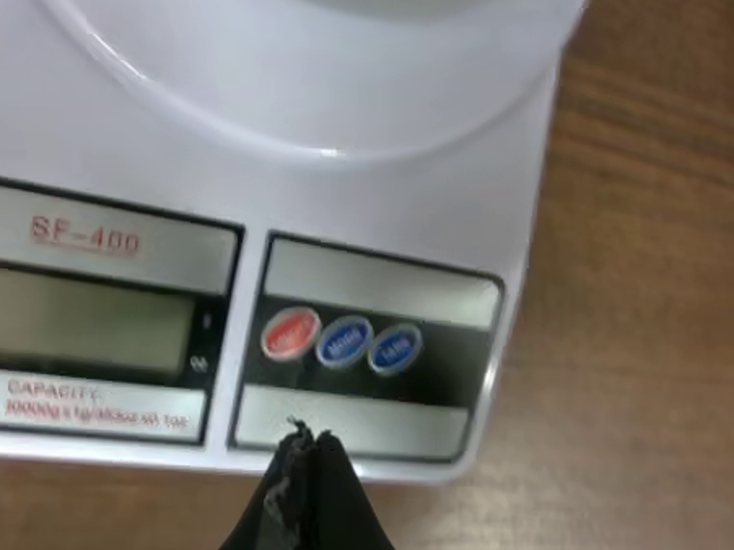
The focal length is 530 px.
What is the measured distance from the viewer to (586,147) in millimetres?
187

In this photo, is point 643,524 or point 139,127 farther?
point 643,524

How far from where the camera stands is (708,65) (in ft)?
0.68

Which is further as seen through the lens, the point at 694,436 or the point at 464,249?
the point at 694,436

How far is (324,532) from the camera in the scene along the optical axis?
61 millimetres

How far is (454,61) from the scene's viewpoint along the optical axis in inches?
4.92

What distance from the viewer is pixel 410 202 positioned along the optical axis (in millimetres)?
138

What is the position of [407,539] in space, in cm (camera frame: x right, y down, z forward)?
(1.2, 8.3, 16.6)

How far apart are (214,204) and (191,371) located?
0.04 m

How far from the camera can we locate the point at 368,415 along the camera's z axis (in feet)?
0.47

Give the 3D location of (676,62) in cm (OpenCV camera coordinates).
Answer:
(11.2, -7.7, 20.1)

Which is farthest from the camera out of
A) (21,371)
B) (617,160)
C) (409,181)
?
(617,160)

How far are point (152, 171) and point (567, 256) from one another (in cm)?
13.7

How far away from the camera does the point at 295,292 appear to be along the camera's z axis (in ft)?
0.43

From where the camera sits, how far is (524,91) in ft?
0.45

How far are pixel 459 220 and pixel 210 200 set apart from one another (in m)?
0.07

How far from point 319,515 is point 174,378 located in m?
0.07

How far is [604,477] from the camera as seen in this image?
19.4cm

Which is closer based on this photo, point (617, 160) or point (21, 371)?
point (21, 371)

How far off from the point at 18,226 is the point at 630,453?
20.6 centimetres

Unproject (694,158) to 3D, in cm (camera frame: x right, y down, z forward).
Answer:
(12.1, -4.3, 20.5)

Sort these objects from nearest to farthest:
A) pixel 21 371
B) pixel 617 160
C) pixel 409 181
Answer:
1. pixel 21 371
2. pixel 409 181
3. pixel 617 160

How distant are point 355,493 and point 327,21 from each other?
0.304 feet
